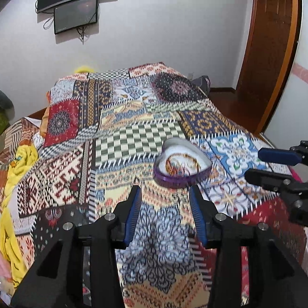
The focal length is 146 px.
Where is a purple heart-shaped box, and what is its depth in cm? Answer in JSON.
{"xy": [182, 176], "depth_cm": 21.8}
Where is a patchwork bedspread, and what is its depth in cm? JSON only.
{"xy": [123, 142], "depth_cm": 29.7}
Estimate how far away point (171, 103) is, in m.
0.590
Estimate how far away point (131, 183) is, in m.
0.239
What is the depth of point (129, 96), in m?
0.573
